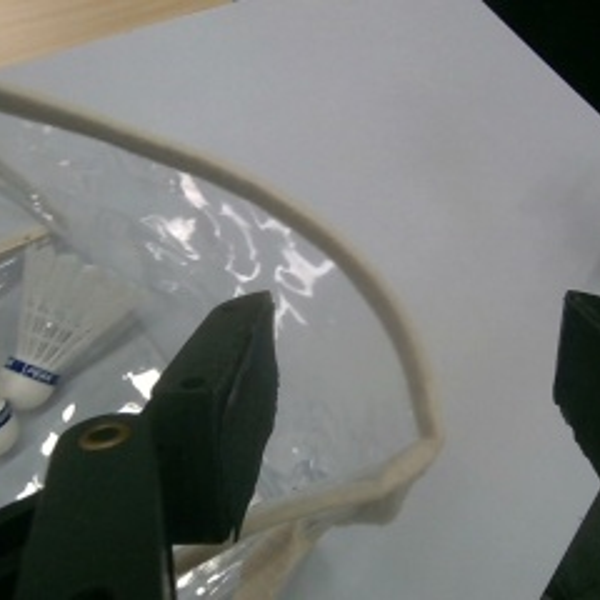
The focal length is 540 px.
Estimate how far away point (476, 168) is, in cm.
49.9
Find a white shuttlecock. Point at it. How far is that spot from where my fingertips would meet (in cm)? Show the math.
Where the fingertips would meet: at (409, 335), depth ≈ 11.4 cm
White shuttlecock: at (81, 301), depth ≈ 27.5 cm
Forward = object depth - fingertip depth = 27.5 - 11.4 = 16.1 cm
Right of the fingertips ≈ -15.3 cm
Down from the fingertips ≈ -0.7 cm
Straight-line distance = sqrt(forward^2 + right^2 + down^2) = sqrt(16.1^2 + (-15.3)^2 + (-0.7)^2) = 22.2 cm
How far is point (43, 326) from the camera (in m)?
0.27
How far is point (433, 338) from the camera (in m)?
0.40
